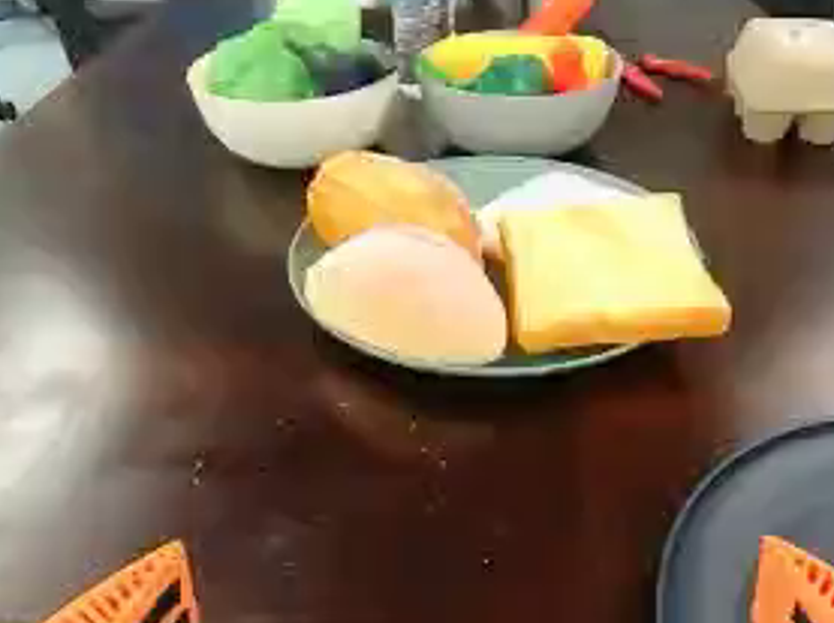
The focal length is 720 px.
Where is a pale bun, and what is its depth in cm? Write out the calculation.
Pixel: (395, 287)
Endpoints: (305, 294), (498, 294)
Span in pixels = 498 - 305 = 193 px
Actual span ≈ 10.2 cm
Distance = focal length · actual span / span in pixels = 720 · 10.2 / 193 = 38.1 cm
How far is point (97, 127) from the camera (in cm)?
65.6
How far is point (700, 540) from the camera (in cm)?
28.9
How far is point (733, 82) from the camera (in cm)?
64.2
